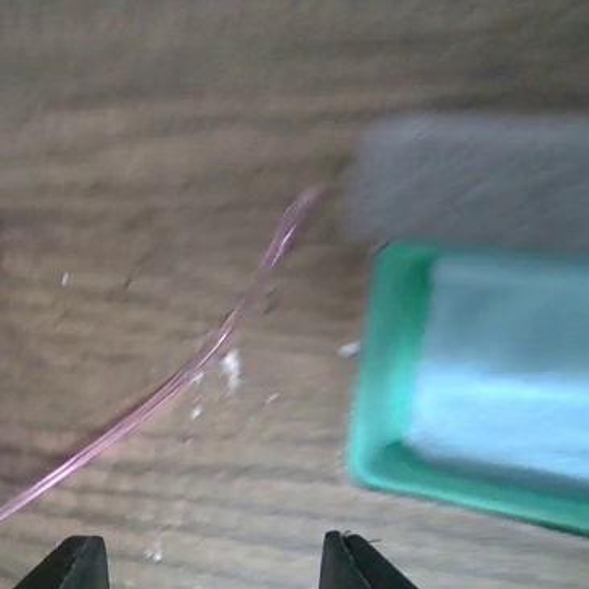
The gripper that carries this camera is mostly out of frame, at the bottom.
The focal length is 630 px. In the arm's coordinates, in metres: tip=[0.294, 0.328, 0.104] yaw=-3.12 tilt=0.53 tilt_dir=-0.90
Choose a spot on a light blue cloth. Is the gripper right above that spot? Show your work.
Light blue cloth: at (568, 374)
Spot straight below the gripper: (316, 460)
Offset right in the image ≈ 0.063 m
Offset up in the image ≈ 0.026 m
Image right, in the arm's axes = (cos(yaw), sin(yaw)) = (cos(-3.12), sin(-3.12)) = (-1.000, -0.022)
Image up, in the arm's axes = (-sin(yaw), cos(yaw)) = (0.022, -1.000)
Move = offset right × image right + offset up × image up = 0.063 × (-1.000, -0.022) + 0.026 × (0.022, -1.000) = (-0.062, -0.027) m
Target = tip + move = (0.294, 0.328) + (-0.062, -0.027) = (0.232, 0.301) m
Length of the move = √((-0.062)² + (-0.027)²) = 0.068 m
Lined up (within 0.02 m)? 0.068 ≥ 0.02, so no
